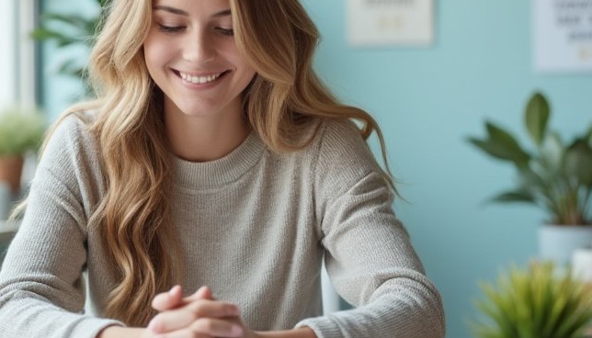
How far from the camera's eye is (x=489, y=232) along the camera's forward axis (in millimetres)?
4487

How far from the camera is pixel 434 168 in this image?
4.49 meters

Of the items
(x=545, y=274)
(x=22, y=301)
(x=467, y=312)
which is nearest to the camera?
(x=545, y=274)

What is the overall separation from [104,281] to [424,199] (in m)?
2.74

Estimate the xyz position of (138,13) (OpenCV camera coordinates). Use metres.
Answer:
(-0.26, -0.26, 1.88)

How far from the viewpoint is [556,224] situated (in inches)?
164

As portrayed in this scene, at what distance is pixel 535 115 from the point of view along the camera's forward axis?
4107 mm

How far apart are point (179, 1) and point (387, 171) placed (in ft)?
1.61

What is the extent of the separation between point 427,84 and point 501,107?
290mm

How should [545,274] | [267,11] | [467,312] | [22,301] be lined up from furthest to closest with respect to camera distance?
1. [467,312]
2. [267,11]
3. [22,301]
4. [545,274]

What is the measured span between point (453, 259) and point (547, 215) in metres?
0.39

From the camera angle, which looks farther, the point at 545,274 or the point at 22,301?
the point at 22,301

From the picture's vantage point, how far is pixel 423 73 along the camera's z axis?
4.48 m

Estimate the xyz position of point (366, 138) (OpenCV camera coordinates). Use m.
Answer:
(0.12, -0.05, 2.05)

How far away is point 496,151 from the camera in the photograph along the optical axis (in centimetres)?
412

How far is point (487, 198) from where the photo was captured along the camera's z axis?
14.7 feet

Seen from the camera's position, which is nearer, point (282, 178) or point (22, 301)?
point (22, 301)

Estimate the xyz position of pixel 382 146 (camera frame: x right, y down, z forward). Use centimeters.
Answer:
(15, -4, 206)

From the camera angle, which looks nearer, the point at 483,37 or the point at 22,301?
the point at 22,301

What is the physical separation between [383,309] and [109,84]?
719 mm

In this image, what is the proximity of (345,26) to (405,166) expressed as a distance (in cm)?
60

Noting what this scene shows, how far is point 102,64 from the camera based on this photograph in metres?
2.01

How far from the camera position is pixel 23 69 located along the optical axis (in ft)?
14.5
